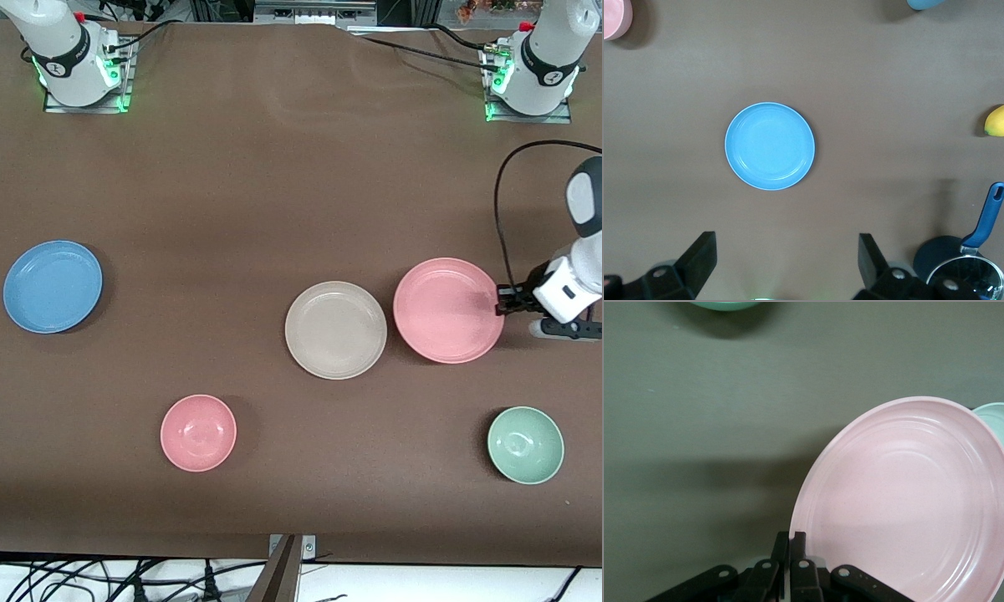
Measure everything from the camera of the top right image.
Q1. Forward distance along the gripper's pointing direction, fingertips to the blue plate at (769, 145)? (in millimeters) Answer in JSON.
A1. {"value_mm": 393}

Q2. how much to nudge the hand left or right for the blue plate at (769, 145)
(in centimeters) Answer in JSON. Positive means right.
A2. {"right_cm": -7}

